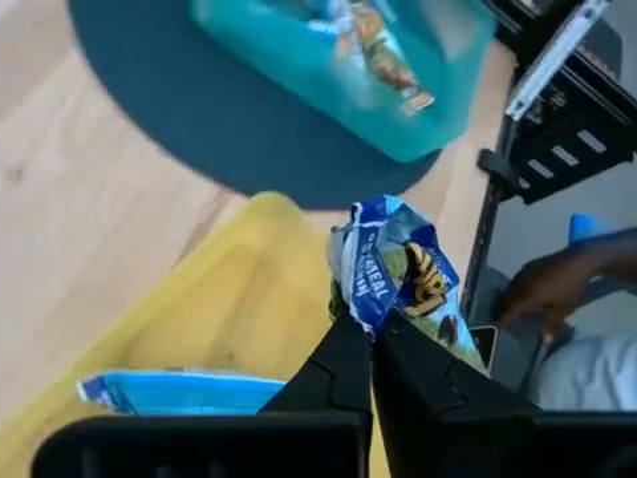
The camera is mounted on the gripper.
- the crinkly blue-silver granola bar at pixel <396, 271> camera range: 10.2 cm
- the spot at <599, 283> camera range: 63.5 cm
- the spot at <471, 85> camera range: 36.7 cm
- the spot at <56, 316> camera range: 25.3 cm
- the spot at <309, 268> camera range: 33.0 cm
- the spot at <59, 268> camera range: 26.1 cm
